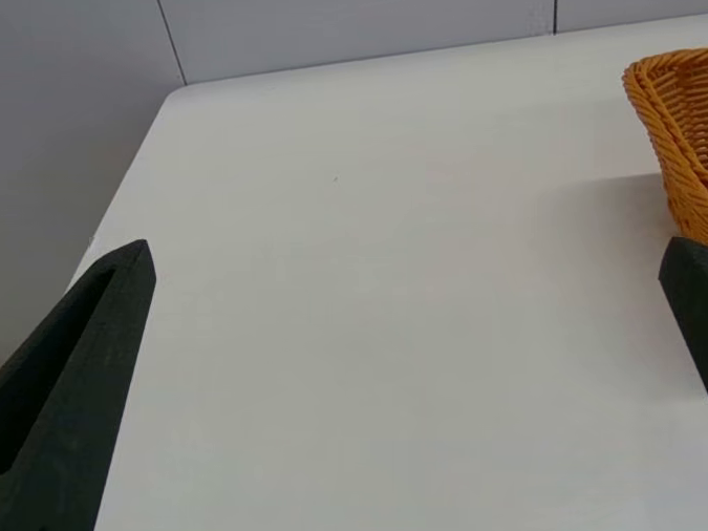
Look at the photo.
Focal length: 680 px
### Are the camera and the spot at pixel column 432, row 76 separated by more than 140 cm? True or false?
false

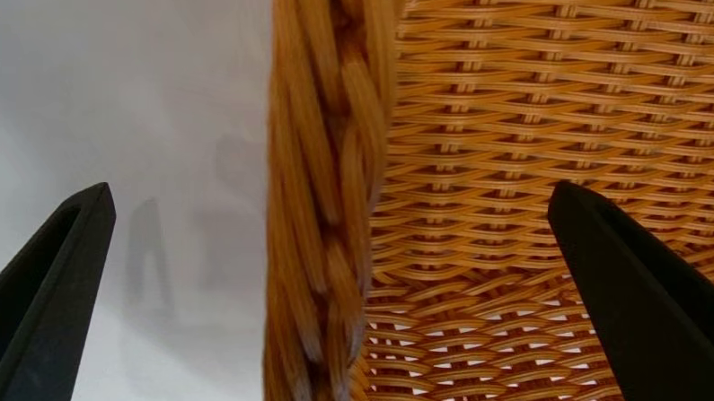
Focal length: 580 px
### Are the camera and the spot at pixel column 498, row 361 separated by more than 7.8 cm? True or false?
true

